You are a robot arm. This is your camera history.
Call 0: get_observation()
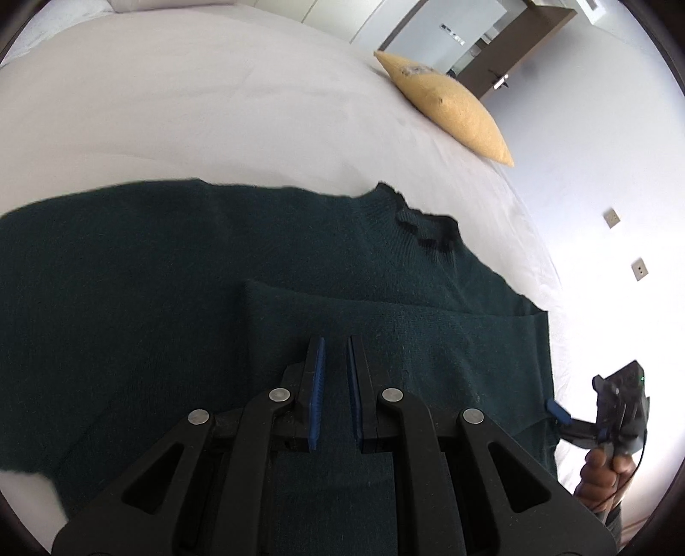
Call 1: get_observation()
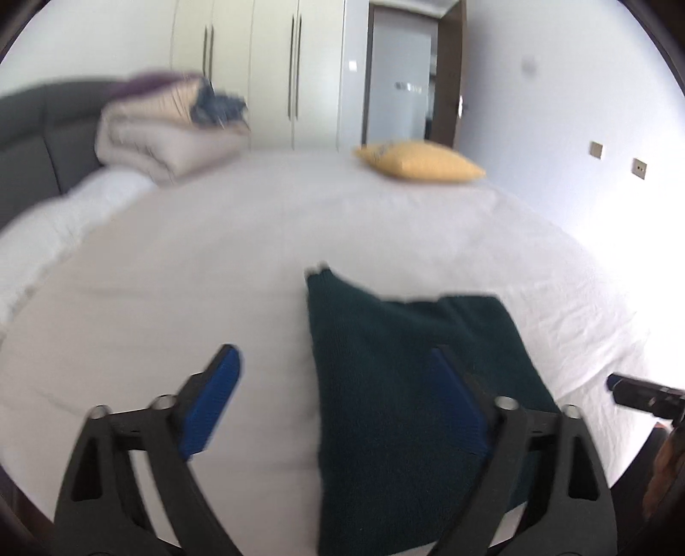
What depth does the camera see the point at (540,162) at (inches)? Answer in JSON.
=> {"estimate_in": 54.5}
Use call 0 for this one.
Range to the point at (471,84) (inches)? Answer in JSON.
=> {"estimate_in": 62.4}
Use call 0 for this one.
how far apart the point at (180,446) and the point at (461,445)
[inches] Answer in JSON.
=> {"estimate_in": 3.3}
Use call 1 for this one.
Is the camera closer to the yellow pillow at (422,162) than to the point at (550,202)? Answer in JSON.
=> {"estimate": true}
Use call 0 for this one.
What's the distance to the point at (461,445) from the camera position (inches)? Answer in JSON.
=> {"estimate_in": 2.4}
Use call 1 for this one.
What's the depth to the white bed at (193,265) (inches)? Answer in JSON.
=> {"estimate_in": 15.8}
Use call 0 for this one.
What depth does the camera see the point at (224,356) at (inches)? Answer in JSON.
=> {"estimate_in": 4.9}
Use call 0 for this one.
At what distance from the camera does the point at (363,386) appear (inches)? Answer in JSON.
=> {"estimate_in": 3.6}
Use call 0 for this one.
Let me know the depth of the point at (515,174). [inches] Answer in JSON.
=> {"estimate_in": 55.0}
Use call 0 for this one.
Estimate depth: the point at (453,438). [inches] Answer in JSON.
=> {"estimate_in": 2.6}
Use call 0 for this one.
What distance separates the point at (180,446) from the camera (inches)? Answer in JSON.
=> {"estimate_in": 2.3}
